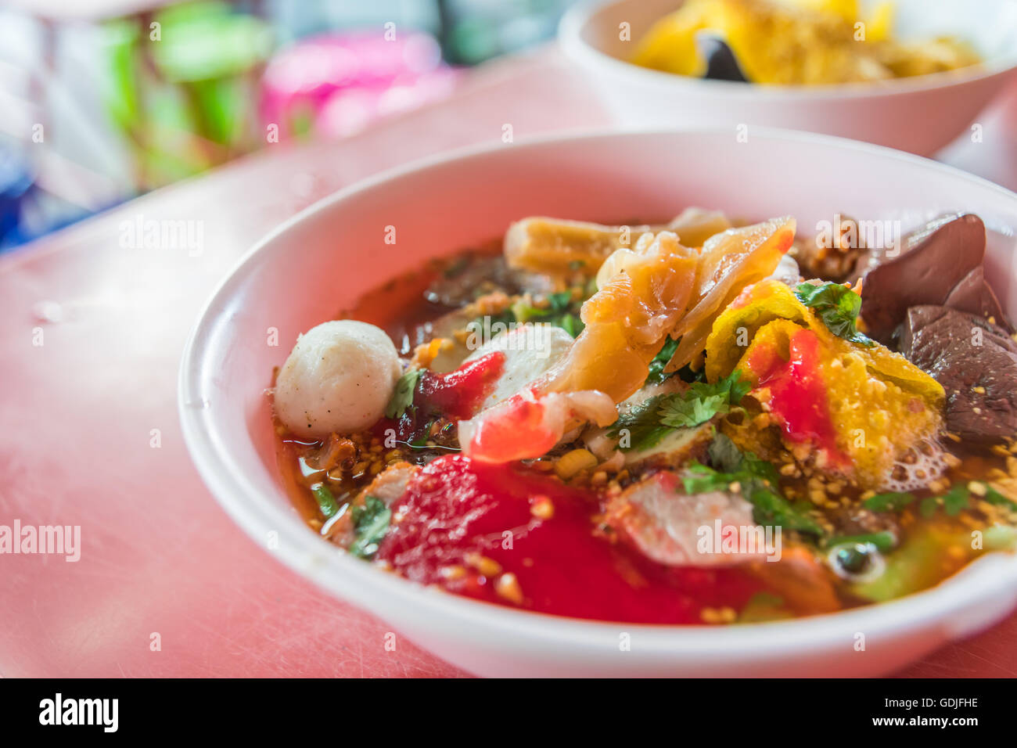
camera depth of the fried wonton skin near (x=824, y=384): 21.7 cm
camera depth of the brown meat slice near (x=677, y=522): 20.3 cm
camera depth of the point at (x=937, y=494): 21.4 cm
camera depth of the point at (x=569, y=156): 30.4 cm
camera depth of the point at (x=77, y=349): 31.4 cm
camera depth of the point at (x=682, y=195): 30.9 cm
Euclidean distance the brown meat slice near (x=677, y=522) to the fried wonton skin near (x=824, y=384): 4.4 cm
